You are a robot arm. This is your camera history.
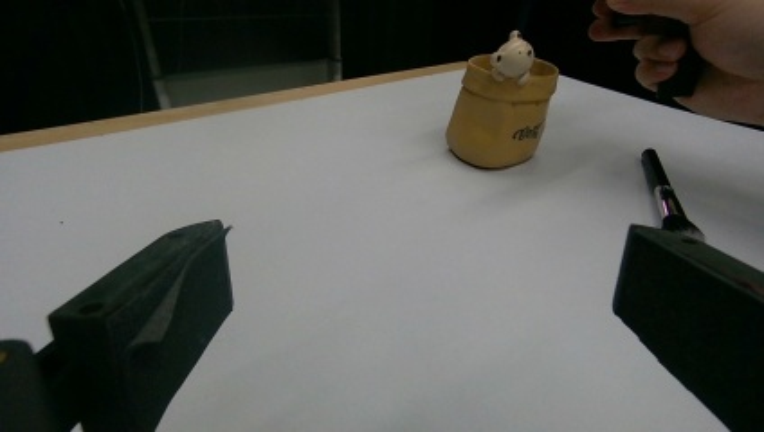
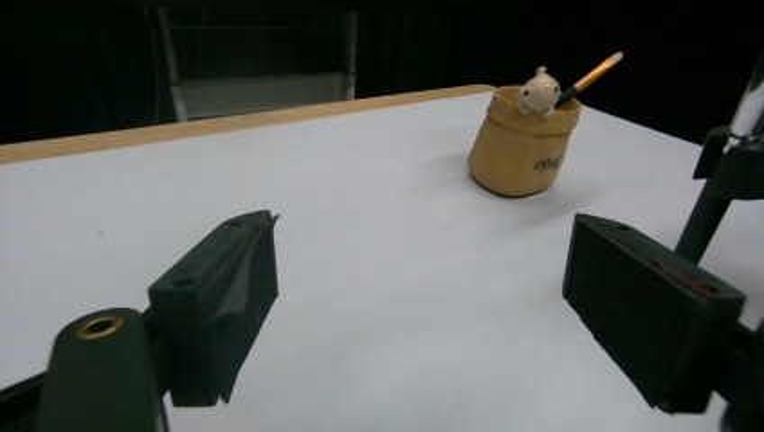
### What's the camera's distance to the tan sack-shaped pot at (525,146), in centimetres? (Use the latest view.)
31.7 cm

